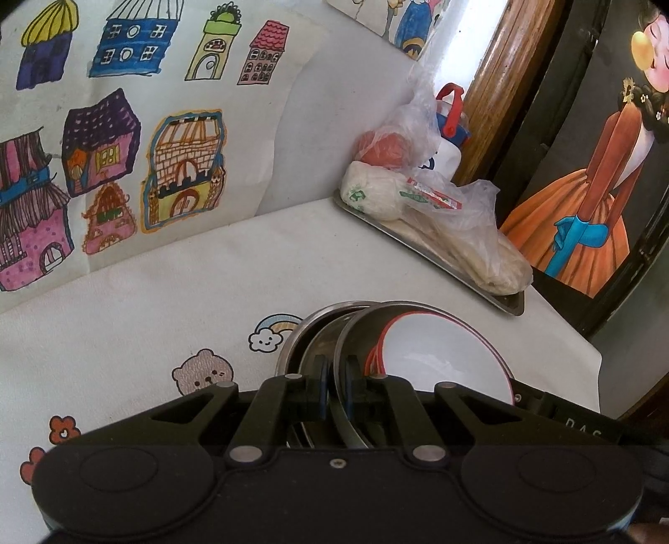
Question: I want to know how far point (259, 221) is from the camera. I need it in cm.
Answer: 32.6 centimetres

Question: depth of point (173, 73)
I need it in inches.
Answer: 6.1 inches

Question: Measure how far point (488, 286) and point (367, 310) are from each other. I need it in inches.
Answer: 9.8 inches

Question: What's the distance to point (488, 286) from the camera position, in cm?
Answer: 35.6 centimetres

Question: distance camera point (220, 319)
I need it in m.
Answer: 0.215 metres

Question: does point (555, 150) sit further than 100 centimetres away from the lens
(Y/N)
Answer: N

